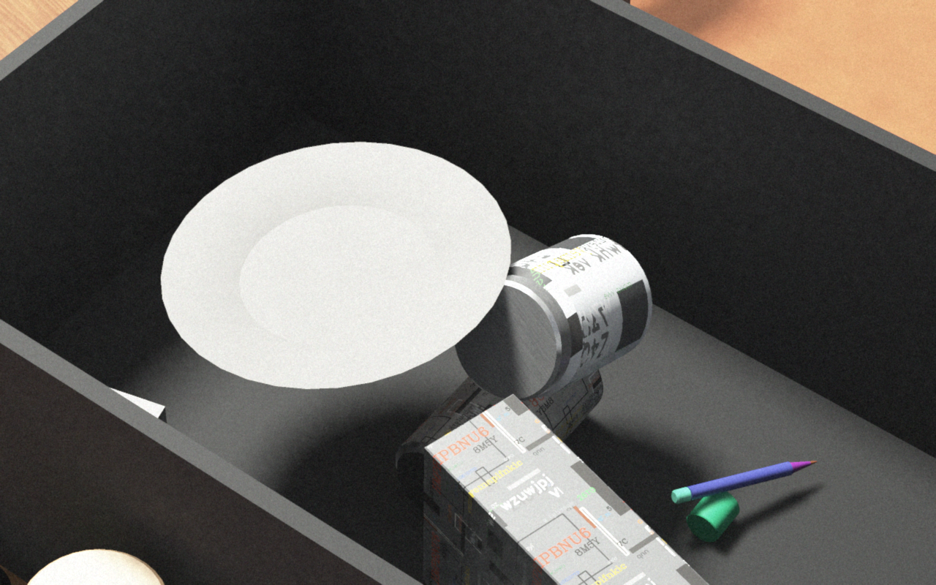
Operator: If I'm looking through this camera, how far away is the surface at column 466, row 112?
Robot: 1.52 m
Operator: Between the surface at column 792, row 460 and the plate at column 336, row 265, what's the distance?
Robot: 0.31 m
Operator: Work out how far the cylinder at column 713, row 516 is from the camera's viewpoint.
Robot: 1.39 m
Operator: Depth reading at the pen at column 737, row 481?
Robot: 1.40 m
